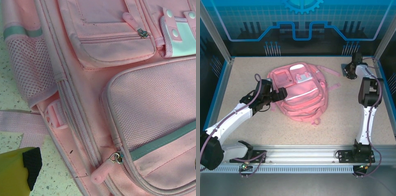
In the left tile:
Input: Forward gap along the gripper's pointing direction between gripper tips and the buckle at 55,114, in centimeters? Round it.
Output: 8
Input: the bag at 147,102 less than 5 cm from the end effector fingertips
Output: No.
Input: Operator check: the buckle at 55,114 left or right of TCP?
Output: left
